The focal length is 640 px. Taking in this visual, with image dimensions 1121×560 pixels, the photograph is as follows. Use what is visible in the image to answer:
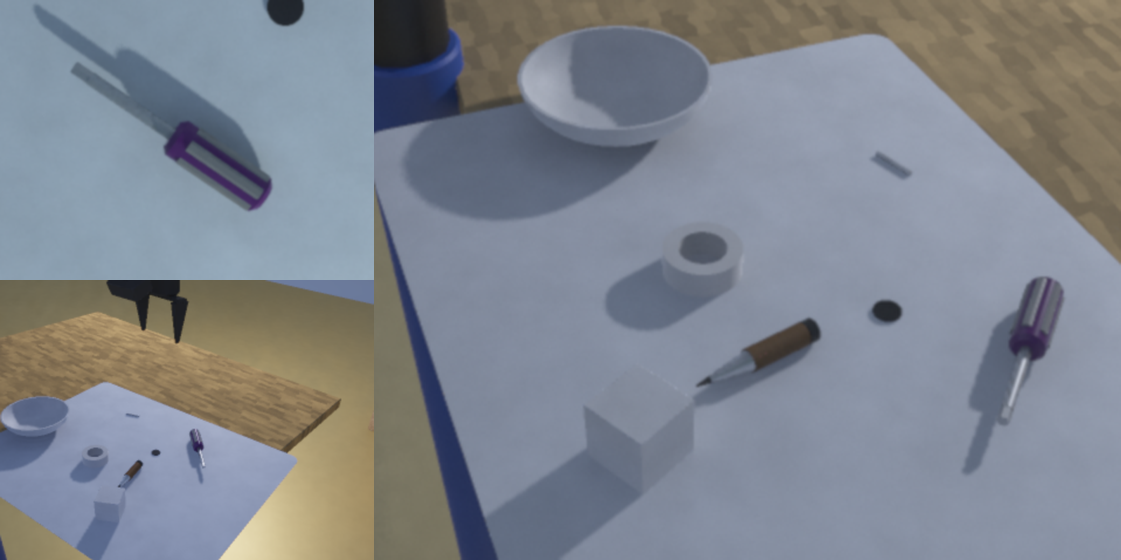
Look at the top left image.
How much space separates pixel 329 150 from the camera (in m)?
0.353

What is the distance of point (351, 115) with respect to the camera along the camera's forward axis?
1.131ft

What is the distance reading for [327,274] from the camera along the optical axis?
1.248 ft

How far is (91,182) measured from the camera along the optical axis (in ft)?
1.248

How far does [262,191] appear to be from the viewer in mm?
343
